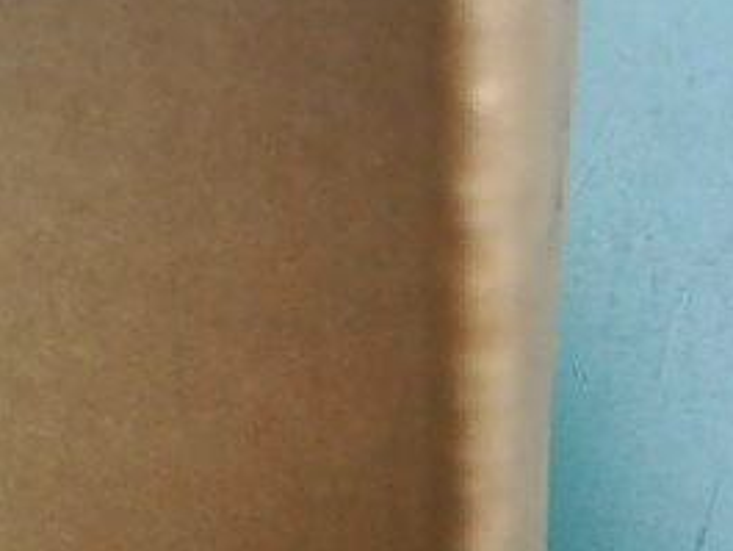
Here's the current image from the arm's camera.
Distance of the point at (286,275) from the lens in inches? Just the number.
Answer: 6.1
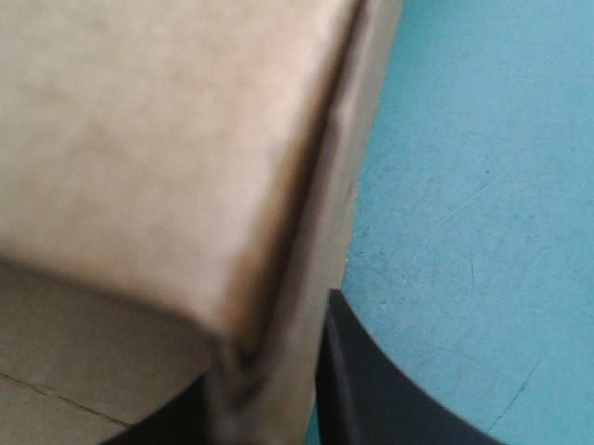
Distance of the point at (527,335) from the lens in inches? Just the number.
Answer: 8.5
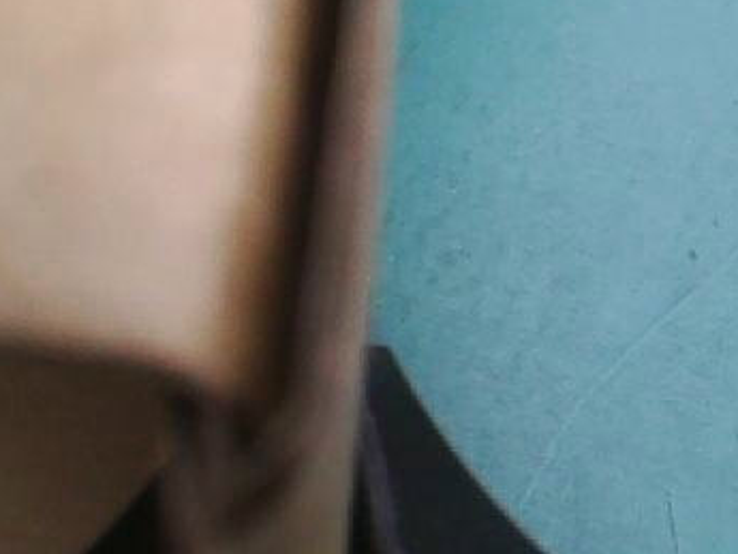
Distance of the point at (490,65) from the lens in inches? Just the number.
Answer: 9.9
